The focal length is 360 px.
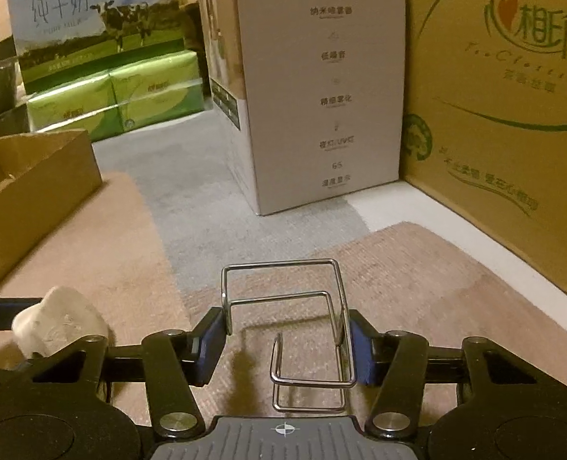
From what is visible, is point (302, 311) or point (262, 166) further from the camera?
point (262, 166)

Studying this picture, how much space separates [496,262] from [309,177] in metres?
0.15

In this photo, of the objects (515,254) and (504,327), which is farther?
(515,254)

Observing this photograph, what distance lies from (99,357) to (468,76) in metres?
0.25

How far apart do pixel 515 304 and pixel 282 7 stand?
0.23 m

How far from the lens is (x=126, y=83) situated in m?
0.45

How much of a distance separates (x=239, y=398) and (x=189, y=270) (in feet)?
0.34

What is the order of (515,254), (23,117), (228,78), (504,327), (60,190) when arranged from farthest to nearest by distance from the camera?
(23,117) > (60,190) > (228,78) > (515,254) > (504,327)

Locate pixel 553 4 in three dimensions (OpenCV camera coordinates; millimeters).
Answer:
(146, -122, 126)

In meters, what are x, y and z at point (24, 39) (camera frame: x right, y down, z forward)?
(-0.395, -0.290, 0.389)

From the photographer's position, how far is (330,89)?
9.60 inches

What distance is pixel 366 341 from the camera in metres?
0.10

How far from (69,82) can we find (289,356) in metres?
0.51

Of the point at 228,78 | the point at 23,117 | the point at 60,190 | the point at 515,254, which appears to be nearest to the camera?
the point at 515,254

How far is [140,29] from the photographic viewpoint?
0.47 metres

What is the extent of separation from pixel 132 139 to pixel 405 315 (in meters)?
0.42

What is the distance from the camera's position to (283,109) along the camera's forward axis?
0.24 m

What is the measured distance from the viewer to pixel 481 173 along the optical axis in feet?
0.75

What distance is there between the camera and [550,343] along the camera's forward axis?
0.16 meters

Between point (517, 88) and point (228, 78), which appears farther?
point (228, 78)

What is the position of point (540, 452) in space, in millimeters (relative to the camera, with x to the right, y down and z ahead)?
(42, 37, 40)

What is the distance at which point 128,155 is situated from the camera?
414 mm

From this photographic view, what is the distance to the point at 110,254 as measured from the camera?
255mm
